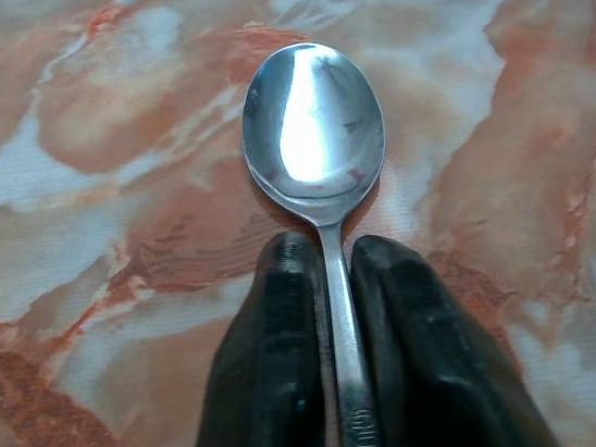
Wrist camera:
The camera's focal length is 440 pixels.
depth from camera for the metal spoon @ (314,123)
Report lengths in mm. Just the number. 123
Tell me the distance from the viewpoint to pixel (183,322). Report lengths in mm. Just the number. 95
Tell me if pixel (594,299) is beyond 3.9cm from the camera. yes
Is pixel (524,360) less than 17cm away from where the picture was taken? yes
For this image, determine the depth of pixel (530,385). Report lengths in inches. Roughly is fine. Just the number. 3
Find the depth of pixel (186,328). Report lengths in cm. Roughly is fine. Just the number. 9
